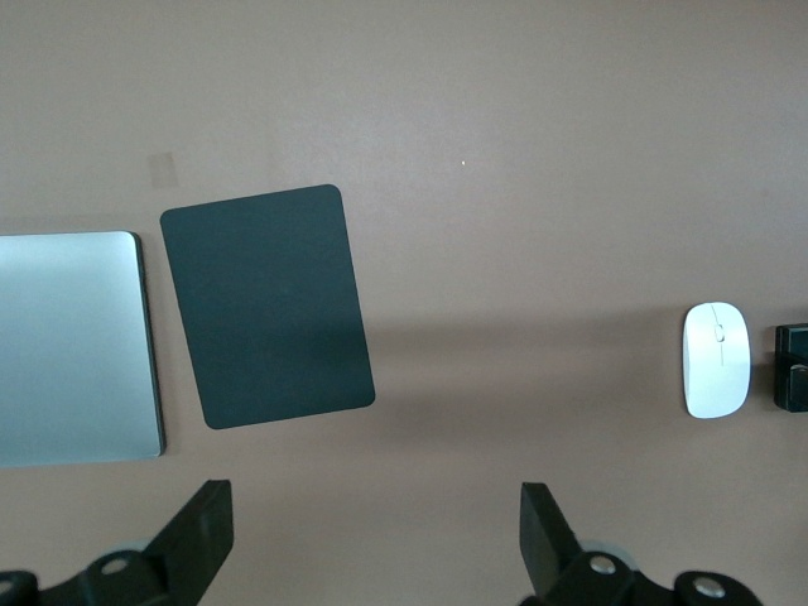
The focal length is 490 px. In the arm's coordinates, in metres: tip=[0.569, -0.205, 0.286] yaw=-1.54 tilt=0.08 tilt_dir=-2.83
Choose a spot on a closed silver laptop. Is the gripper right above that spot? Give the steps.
Closed silver laptop: pixel (71, 347)
Where the gripper would land: (389, 322)
Offset right in the picture ≈ -0.286 m
Offset up in the picture ≈ -0.012 m
Picture right, in the arm's axes = (cos(yaw), sin(yaw)) = (cos(-1.54), sin(-1.54)) = (0.031, -1.000)
Picture up, in the arm's axes = (-sin(yaw), cos(yaw)) = (1.000, 0.031)
Move = offset right × picture right + offset up × picture up = -0.286 × (0.031, -1.000) + (-0.012) × (1.000, 0.031) = (-0.021, 0.286) m
Target = tip + move = (0.569, -0.205) + (-0.021, 0.286) = (0.548, 0.081) m
Distance to move = √((-0.021)² + 0.286²) = 0.287 m
Lined up (within 0.02 m)? 0.287 ≥ 0.02, so no
